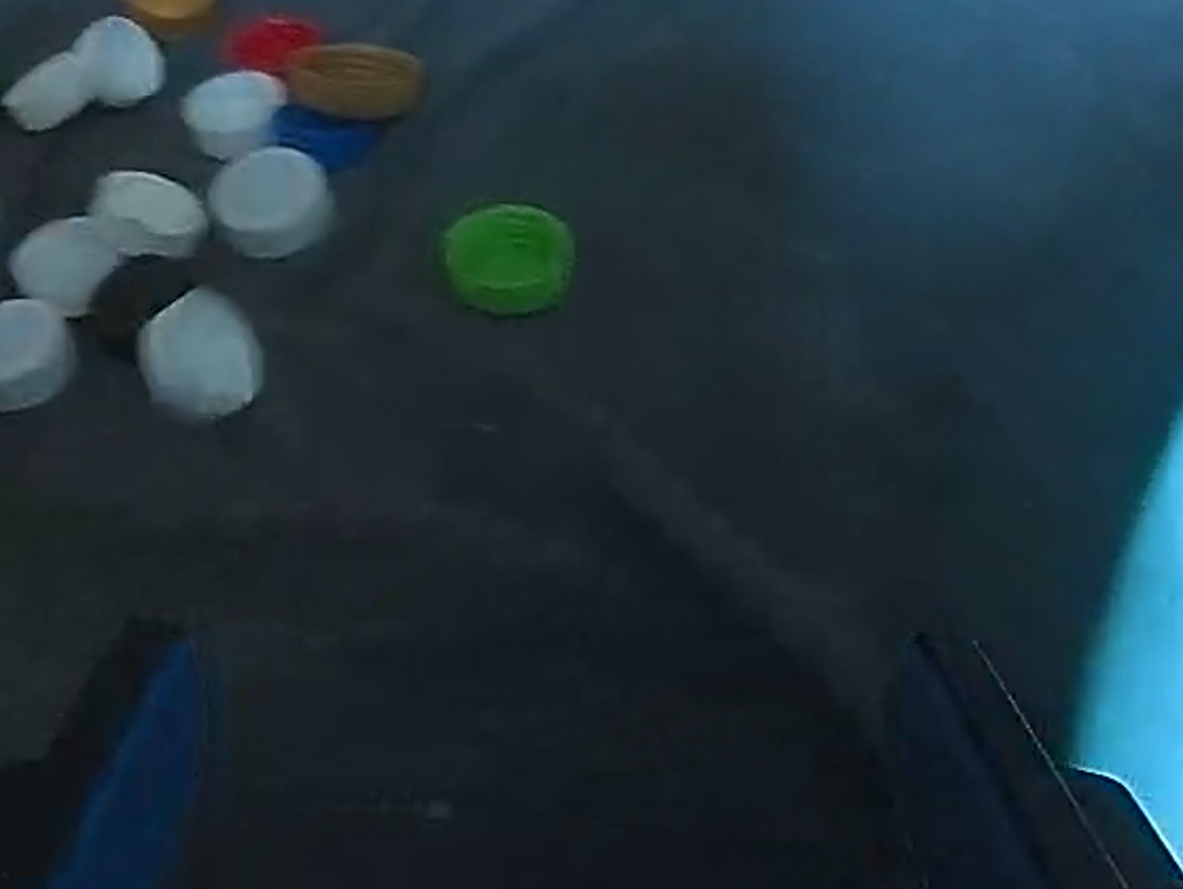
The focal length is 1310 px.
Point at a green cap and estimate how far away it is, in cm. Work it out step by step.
Position in the image: (505, 262)
Endpoints: (442, 259), (573, 259)
Span in pixels = 573 - 442 = 131 px
Actual span ≈ 3.3 cm
Distance from the camera = focal length * actual span / span in pixels = 1310 * 3.3 / 131 = 33.0 cm
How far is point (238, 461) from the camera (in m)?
0.31
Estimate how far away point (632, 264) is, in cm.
33.9
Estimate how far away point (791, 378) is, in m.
0.31
